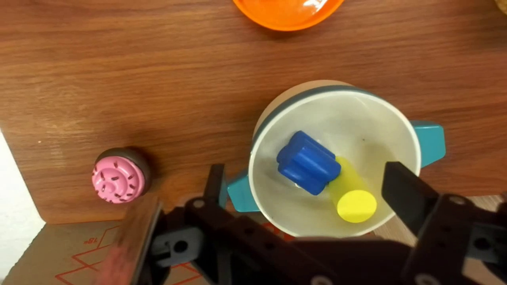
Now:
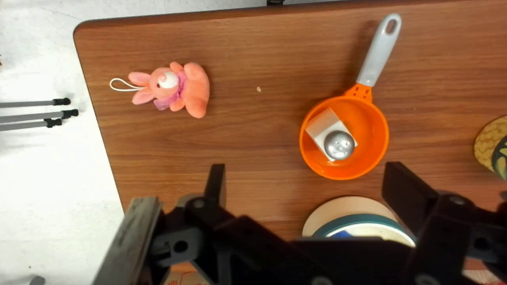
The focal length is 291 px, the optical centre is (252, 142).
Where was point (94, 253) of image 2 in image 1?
hidden
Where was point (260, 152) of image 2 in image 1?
[178, 10]
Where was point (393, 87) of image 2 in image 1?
out of view
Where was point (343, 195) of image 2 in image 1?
[307, 78]
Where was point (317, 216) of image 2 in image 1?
[270, 107]
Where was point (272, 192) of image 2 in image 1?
[205, 81]
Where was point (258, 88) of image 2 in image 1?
out of view
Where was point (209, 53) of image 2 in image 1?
out of view
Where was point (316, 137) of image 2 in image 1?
out of view
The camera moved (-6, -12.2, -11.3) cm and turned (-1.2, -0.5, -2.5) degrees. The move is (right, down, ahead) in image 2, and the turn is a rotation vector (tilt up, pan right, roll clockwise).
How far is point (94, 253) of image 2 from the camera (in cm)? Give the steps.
In image 1: hidden, so can't triangulate
Depth by eye ≈ 143.1 cm
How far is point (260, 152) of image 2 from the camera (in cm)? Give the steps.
In image 1: (178, 10)
Lens distortion: small
Without the rotation = (178, 10) rotated by (1.2, 0.5, 2.5) degrees = (186, 0)
Shift in y = 0 − 152 = -152 px
Pixels from centre = 0 − 142 = -142 px
Depth = (focal length × move down − pixels from centre × move ahead) / shift = (291 × (-12.2) − (-142) × (-11.3)) / (-152) = (-3550.2 − 1604.6) / (-152) = -5154.8 / (-152) = 33.9 cm
